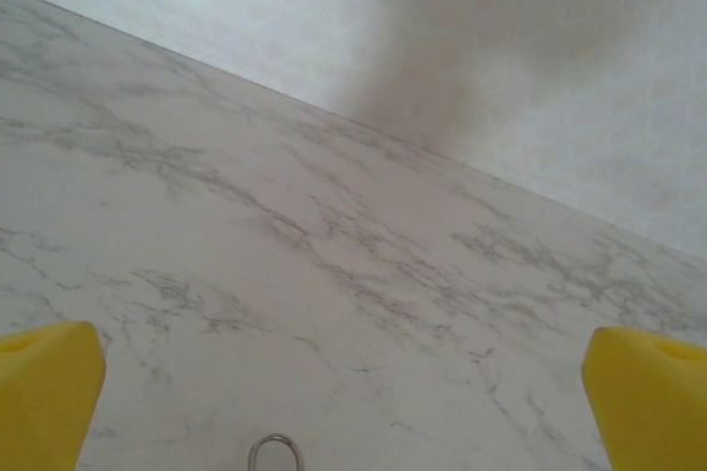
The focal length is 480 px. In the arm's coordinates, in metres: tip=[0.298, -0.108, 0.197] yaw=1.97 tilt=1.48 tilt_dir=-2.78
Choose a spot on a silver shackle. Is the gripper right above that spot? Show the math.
Silver shackle: pixel (277, 466)
Going straight down, the gripper lands: below the image
Offset right in the image ≈ 0.042 m
Offset up in the image ≈ 0.065 m
Image right, in the arm's axes = (cos(yaw), sin(yaw)) = (cos(1.97), sin(1.97)) = (-0.389, 0.921)
Image up, in the arm's axes = (-sin(yaw), cos(yaw)) = (-0.921, -0.389)
Move = offset right × image right + offset up × image up = 0.042 × (-0.389, 0.921) + 0.065 × (-0.921, -0.389) = (-0.076, 0.013) m
Goal = tip + move = (0.298, -0.108) + (-0.076, 0.013) = (0.222, -0.095) m
Distance to move = √((-0.076)² + 0.013²) = 0.077 m
Lined up (within 0.02 m)? 0.077 ≥ 0.02, so no
